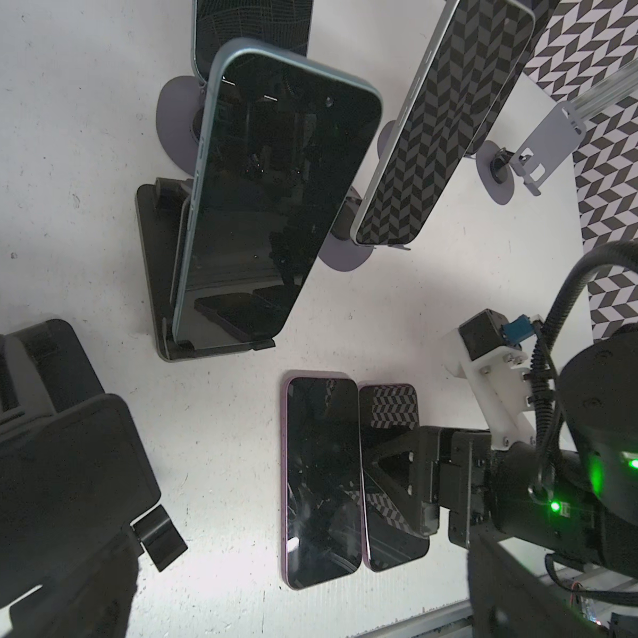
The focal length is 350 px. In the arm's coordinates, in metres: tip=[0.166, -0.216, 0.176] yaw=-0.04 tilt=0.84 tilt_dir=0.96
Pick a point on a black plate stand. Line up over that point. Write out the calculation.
Black plate stand: at (153, 264)
Going straight down, the gripper lands at: (160, 482)
Gap right in the image: about -0.016 m
Gap up in the image: about 0.132 m
Image right, in the arm's axes = (cos(yaw), sin(yaw)) = (cos(-0.04), sin(-0.04)) = (0.999, -0.040)
Image up, in the arm's axes = (-sin(yaw), cos(yaw)) = (0.040, 0.999)
Move = gap right * image right + gap up * image up = -0.016 * (0.999, -0.040) + 0.132 * (0.040, 0.999) = (-0.011, 0.133) m
New position = tip + move = (0.166, -0.216) + (-0.011, 0.133) = (0.155, -0.083) m
Length of the move = sqrt((-0.011)^2 + 0.133^2) = 0.133 m
Lined up before the move (within 0.02 m)? 0.133 >= 0.02, so no
